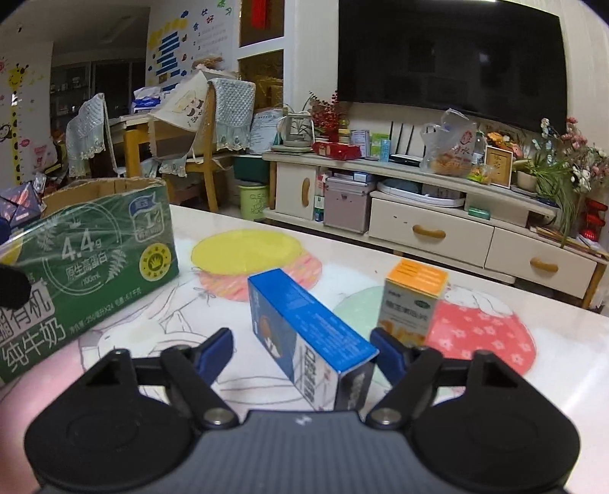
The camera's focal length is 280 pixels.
please estimate depth for the spot at pixel <209, 139>
Tell me briefly.
Answer: 1319mm from the camera.
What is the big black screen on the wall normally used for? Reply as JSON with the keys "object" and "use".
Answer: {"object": "television", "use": "watching shows and videos"}
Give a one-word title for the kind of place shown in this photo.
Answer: Home
Can you measure the spot at pixel <209, 139> to the orange-topped box located at <413, 300>? Tell me briefly.
Answer: About 1464mm.
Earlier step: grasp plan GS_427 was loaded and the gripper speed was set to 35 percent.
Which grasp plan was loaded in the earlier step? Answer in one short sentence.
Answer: The grasp plan loaded was GS_427.
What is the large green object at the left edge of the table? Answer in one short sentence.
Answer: It is a green cardboard milk carton box with an open top.
Could you tell me how far apart the blue medicine box located at <305, 327> and the spot at pixel <328, 420> really are? Tell me briefly.
Answer: roughly 69mm
Depth comparison between the blue medicine box located at <305, 327> and the orange-topped box located at <413, 300>: which is farther? Answer in a sentence.
Answer: The orange-topped box is farther.
